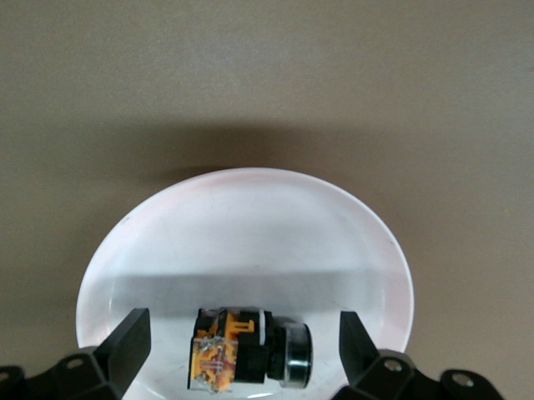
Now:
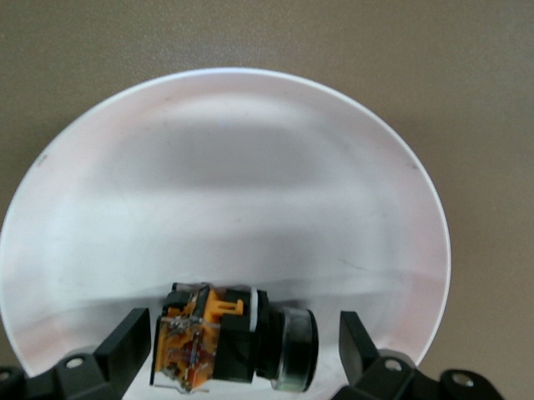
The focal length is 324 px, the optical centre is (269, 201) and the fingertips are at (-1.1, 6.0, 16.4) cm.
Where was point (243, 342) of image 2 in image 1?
[255, 353]
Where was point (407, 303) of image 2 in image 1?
[380, 332]
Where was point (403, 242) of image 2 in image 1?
[379, 289]
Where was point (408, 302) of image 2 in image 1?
[381, 332]
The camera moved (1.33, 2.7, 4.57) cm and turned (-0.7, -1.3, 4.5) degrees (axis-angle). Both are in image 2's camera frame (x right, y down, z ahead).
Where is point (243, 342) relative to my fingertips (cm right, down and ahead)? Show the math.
Same point in image 1: (255, 353)
Lens distortion: small
Corrected for the turn = (255, 353) rotated by (0.7, 1.3, -4.5) degrees = (274, 348)
Shift in x = 274 - 243 = 31 px
Pixels from centre = 274 - 269 = 5 px
Depth = (focal length × move right - pixels from centre × move ahead) / shift = (324 × 1.33 - 5 × 4.57) / 31 = (430.92 - 22.85) / 31 = 408.07 / 31 = 13.2 cm
Right of the camera = (x - centre x) × depth / focal length = (243 - 269) × 13.2 / 324 = -1.1 cm
Down from the camera = (y - centre y) × depth / focal length = (342 - 201) × 13.2 / 324 = 5.7 cm
From the fingertips = (right, down, depth) - fingertips = (-1.1, 5.7, 13.2) - (-1.1, 6.0, 16.4) = (0.0, -0.3, -3.2) cm
Between the fingers? maybe
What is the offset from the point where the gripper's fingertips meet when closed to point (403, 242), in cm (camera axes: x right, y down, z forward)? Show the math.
Same point in image 1: (379, 289)
Lens distortion: small
Corrected for the turn = (379, 289) rotated by (0.7, 1.3, -4.5) degrees = (393, 276)
Shift in y = 276 - 242 = 34 px
Pixels from centre = 276 - 201 = 75 px
Depth = (focal length × move down - pixels from centre × move ahead) / shift = (324 × 2.7 - 75 × 4.57) / 34 = (874.8 - 342.75) / 34 = 532.05 / 34 = 15.6 cm
Right of the camera = (x - centre x) × depth / focal length = (403 - 269) × 15.6 / 324 = 6.5 cm
Down from the camera = (y - centre y) × depth / focal length = (242 - 201) × 15.6 / 324 = 2.0 cm
From the fingertips = (right, down, depth) - fingertips = (6.5, 2.0, 15.6) - (-1.1, 6.0, 16.4) = (7.6, -4.0, -0.8) cm
Between the fingers? no
